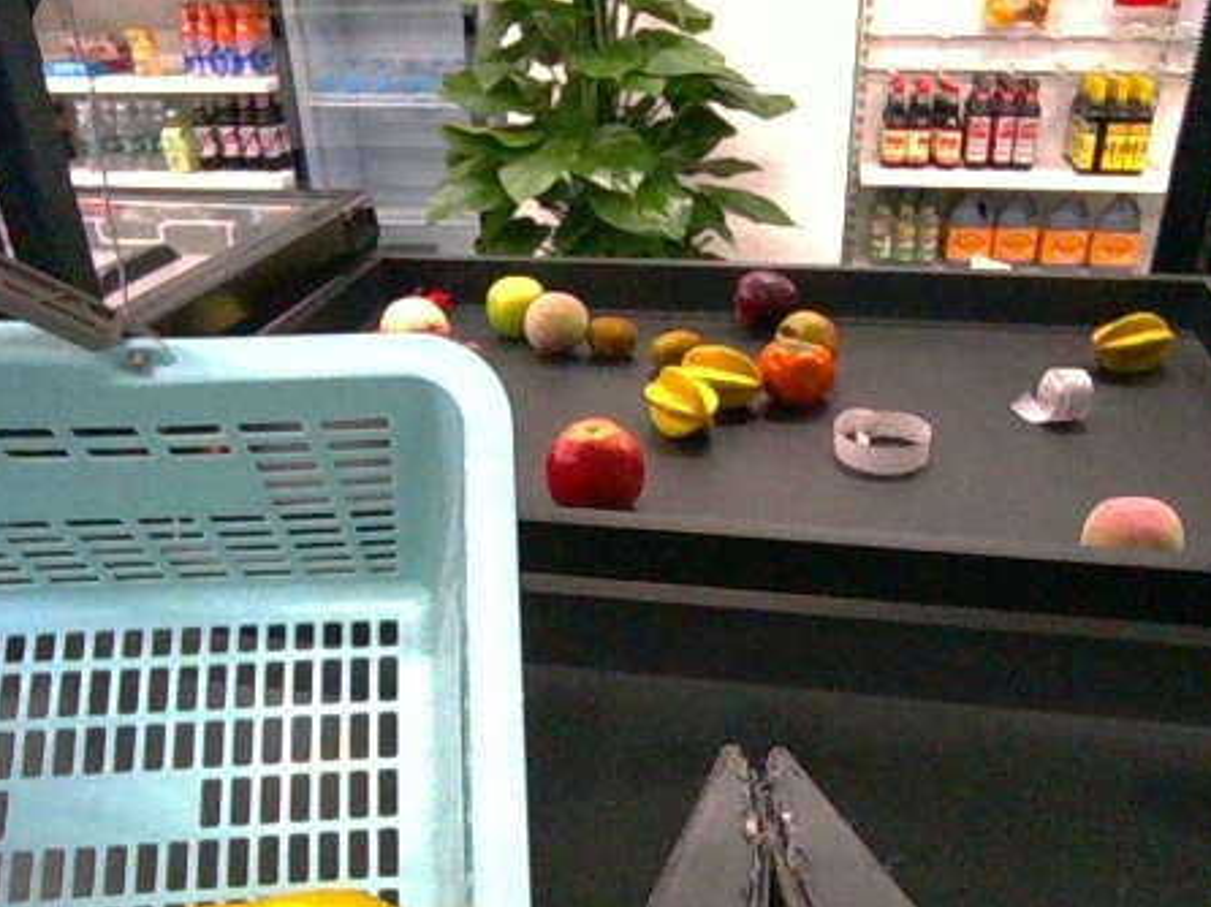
Query: If a sideways scanning beam hits the red apple seen at (598, 463) after the tape roll seen at (881, 438), is it travelling toward the right or left?
Result: left
Query: If tape were laid horizontally from the left edge of the picture, which would it reach only using more tape, the tape roll seen at (881, 438) or the red apple seen at (598, 463)?
Result: the tape roll
Query: After a horizontal flip of this frame, like a selfie preview, where would the starfruit seen at (1128, 343) appear: left or right?
Result: left
